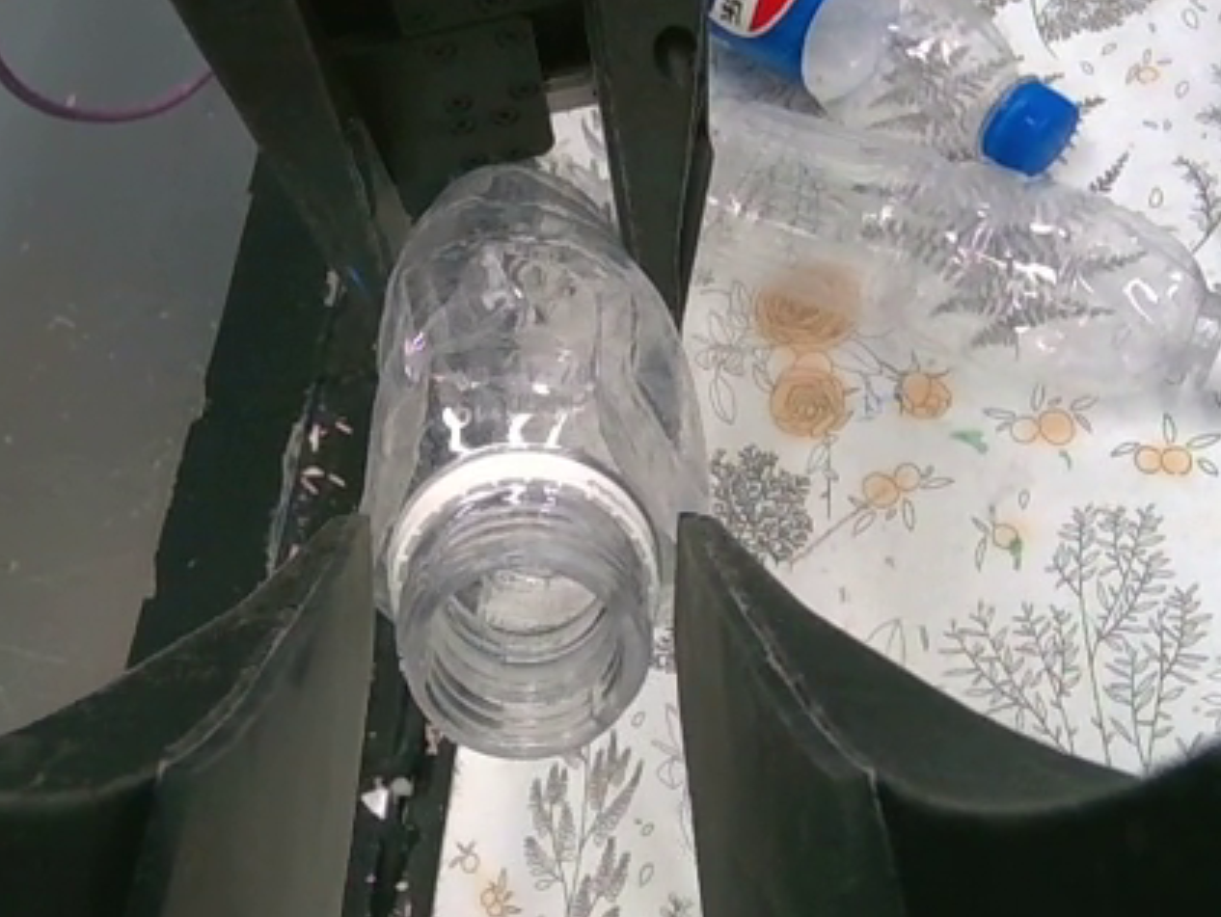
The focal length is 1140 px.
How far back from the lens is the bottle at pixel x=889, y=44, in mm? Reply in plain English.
From where the picture was taken, the bottle at pixel x=889, y=44 is about 416 millimeters away.
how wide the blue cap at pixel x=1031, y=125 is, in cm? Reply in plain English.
In reality, the blue cap at pixel x=1031, y=125 is 2.8 centimeters wide.
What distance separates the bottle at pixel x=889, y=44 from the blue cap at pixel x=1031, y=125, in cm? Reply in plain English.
The estimated distance from the blue cap at pixel x=1031, y=125 to the bottle at pixel x=889, y=44 is 6.2 centimeters.
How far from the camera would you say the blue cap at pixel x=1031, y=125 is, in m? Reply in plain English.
Relative to the camera, the blue cap at pixel x=1031, y=125 sits at a depth of 0.386 meters.
